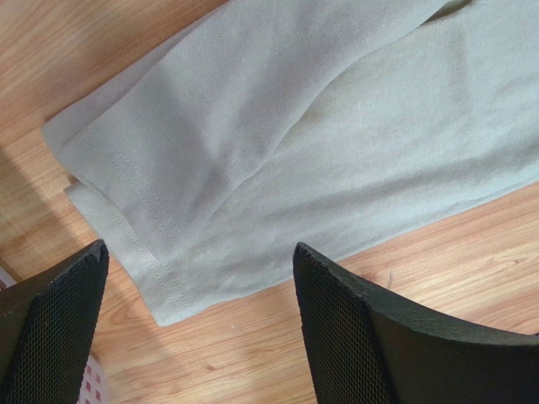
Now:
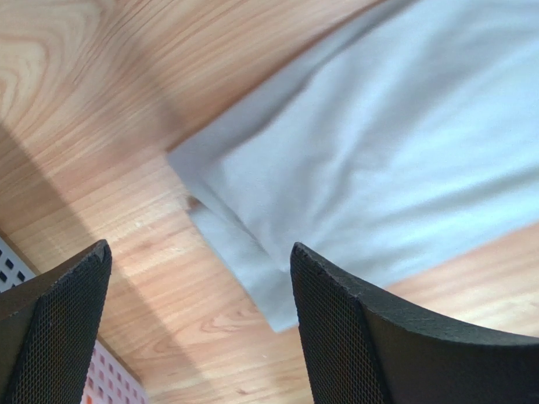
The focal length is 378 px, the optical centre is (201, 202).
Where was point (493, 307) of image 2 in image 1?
[474, 264]
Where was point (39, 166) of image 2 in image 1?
out of view
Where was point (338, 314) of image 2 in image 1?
on the gripper
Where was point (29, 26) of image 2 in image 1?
out of view
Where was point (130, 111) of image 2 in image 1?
[69, 31]
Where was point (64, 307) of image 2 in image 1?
on the gripper
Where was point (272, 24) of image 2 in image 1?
out of view
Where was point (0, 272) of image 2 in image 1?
out of view
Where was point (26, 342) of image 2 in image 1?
on the gripper
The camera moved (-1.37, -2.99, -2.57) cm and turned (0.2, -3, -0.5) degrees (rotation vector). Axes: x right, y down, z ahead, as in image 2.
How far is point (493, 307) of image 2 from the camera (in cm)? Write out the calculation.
In image 1: (474, 264)
Lens distortion: small
With the camera's turn undone = (474, 264) rotated by (-0.2, 3, 0.5) degrees = (505, 270)
Disparity in y = 270 − 307 = -37 px
Pixels from centre = 270 − 202 = 68 px
Depth = (focal length × move down − pixels from centre × move ahead) ÷ disparity = (378 × (-2.99) − 68 × (-2.57)) ÷ (-37) = (-1130.22 − (-174.76)) ÷ (-37) = -955.46 ÷ (-37) = 25.8 cm
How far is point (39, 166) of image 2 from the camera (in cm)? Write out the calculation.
In image 1: out of view, so can't triangulate
Depth ≈ 21.8 cm
